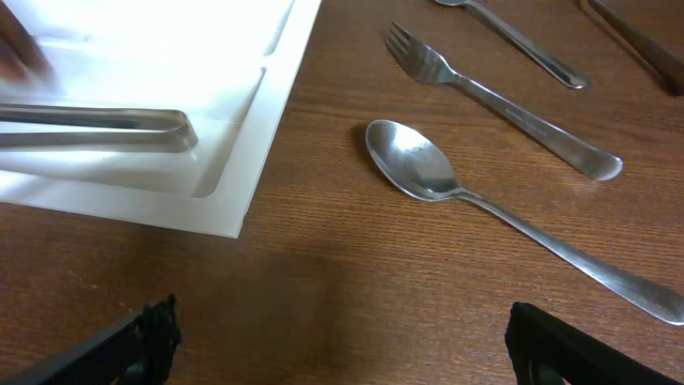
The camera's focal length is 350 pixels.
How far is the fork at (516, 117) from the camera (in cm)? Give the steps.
Real size ≈ 19.5 cm
Opposite edges: (386, 39), (613, 176)
Size in the image = √((613 − 386)² + (176 − 39)²) = 265 px
Depth = focal length × real size ÷ size in the image = 350 × 19.5 ÷ 265 = 25.8 cm
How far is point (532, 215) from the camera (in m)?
0.208
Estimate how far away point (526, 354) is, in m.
0.085
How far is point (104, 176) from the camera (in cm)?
23.0
